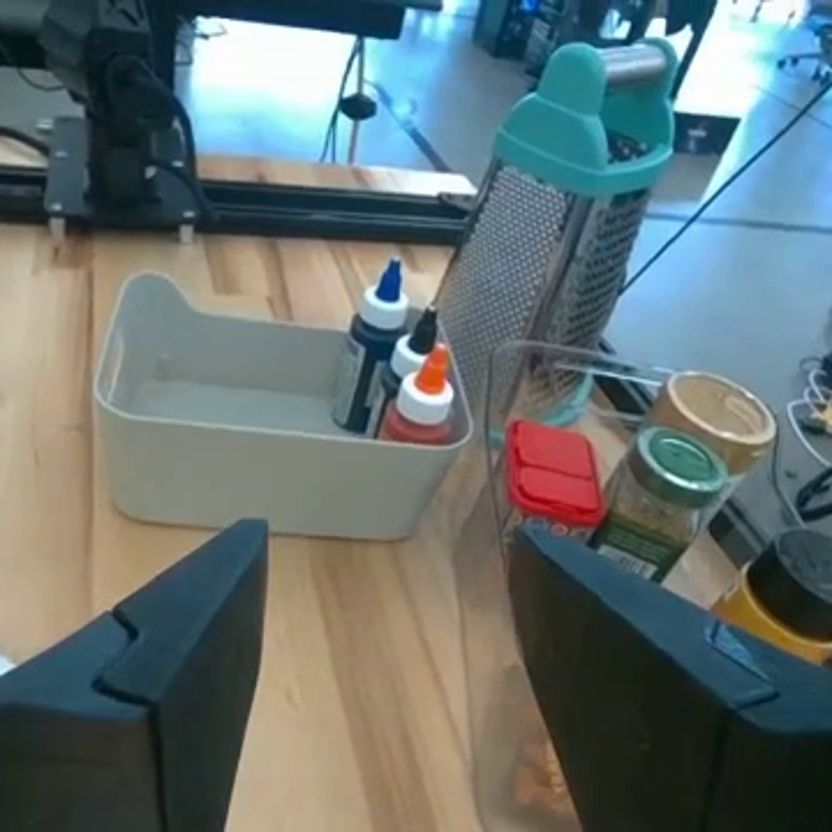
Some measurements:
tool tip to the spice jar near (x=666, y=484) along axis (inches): 9
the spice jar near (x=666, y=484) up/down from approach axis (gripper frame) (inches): 4 down
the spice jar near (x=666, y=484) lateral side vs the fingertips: right
